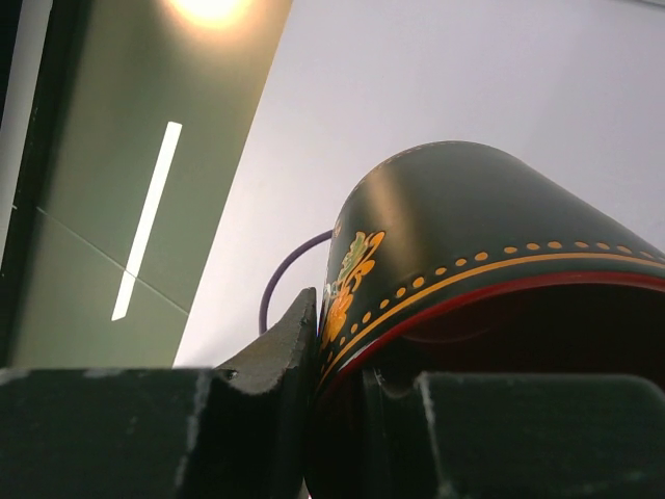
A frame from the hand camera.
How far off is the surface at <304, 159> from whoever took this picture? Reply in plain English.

About 80.1 cm.

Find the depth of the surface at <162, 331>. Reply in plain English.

Estimated at 128.8 cm.

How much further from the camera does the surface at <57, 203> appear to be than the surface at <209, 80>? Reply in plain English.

My estimate is 34.3 cm.

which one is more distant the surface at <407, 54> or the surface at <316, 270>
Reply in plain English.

The surface at <316, 270> lies farther out.

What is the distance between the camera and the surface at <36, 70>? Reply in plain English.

Estimated at 137.2 cm.

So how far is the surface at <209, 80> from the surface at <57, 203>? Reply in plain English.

Around 81.1 cm, point to point.

